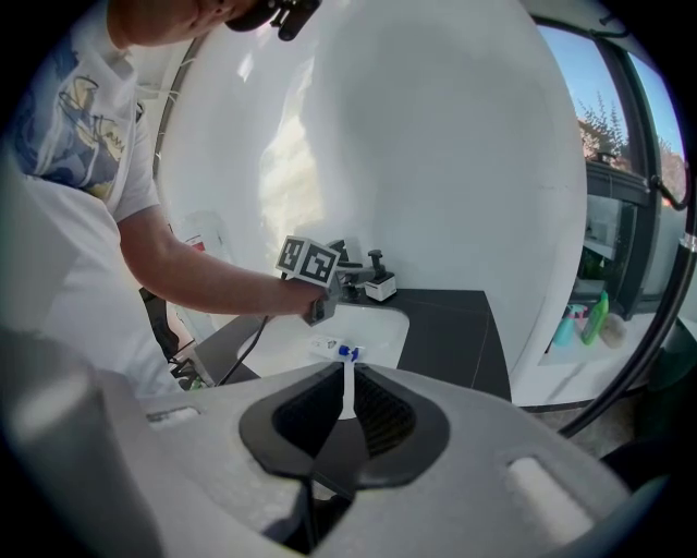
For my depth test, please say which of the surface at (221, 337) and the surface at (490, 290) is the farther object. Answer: The surface at (221, 337).
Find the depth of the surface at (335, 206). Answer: 48.3 cm.
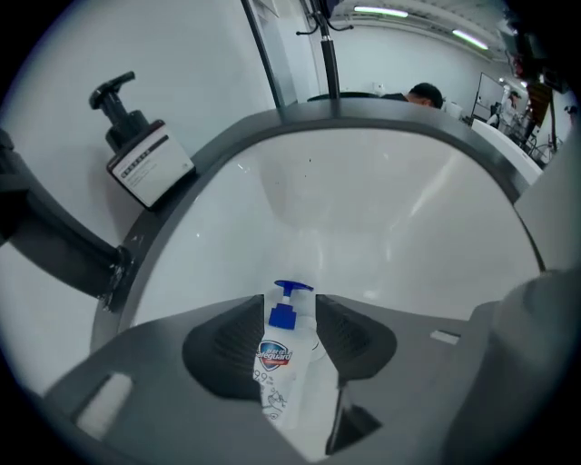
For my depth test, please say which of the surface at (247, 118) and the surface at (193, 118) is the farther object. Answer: The surface at (247, 118).
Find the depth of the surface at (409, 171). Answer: 12.1 cm.
